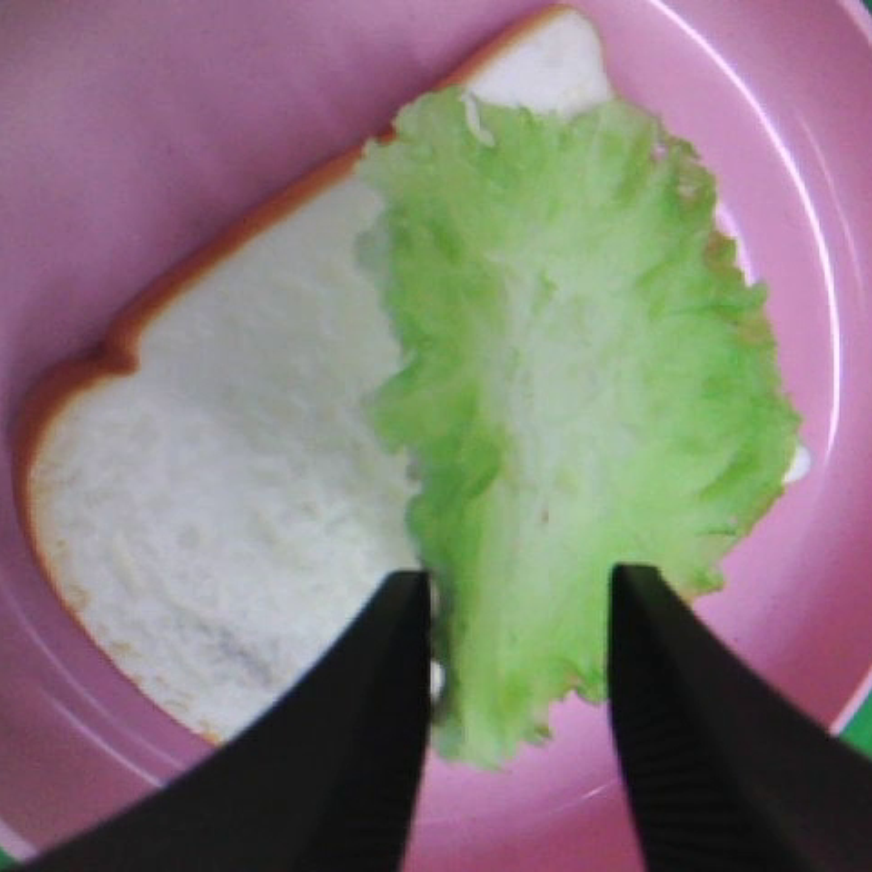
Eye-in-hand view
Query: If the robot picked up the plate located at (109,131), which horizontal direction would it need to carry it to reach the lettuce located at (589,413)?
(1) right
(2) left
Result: (1) right
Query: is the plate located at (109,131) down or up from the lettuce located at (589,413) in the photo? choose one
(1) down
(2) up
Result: (2) up
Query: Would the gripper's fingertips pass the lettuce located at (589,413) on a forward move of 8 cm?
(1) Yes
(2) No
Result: (1) Yes
